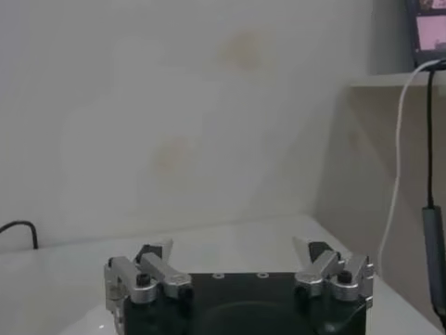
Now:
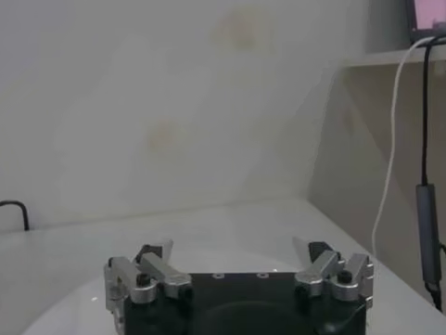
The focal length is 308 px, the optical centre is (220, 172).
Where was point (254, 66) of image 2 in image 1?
[260, 87]
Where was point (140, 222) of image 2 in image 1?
[147, 241]
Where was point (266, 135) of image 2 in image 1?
[272, 155]
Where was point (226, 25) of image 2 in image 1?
[232, 48]
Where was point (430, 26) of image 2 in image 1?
[433, 47]
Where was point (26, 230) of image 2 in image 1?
[35, 249]
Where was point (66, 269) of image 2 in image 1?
[73, 290]
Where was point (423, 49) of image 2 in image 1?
[426, 73]
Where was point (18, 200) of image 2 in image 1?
[27, 221]
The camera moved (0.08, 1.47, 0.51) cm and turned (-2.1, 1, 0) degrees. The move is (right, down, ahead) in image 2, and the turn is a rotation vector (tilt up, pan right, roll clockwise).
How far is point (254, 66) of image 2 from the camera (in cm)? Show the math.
Same point in image 1: (260, 87)
Lens distortion: small
With the camera's turn undone = (260, 87) rotated by (2.1, -1, 0) degrees = (255, 75)
Parallax in y = 75 − 66 = 9 px, too small to triangulate
Depth by eye ≈ 53.8 cm
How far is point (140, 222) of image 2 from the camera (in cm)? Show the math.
Same point in image 1: (147, 241)
Lens distortion: small
With the camera's turn undone = (147, 241) rotated by (2.1, -1, 0) degrees = (142, 230)
Parallax in y = 230 − 222 = 8 px, too small to triangulate
Depth by eye ≈ 54.7 cm
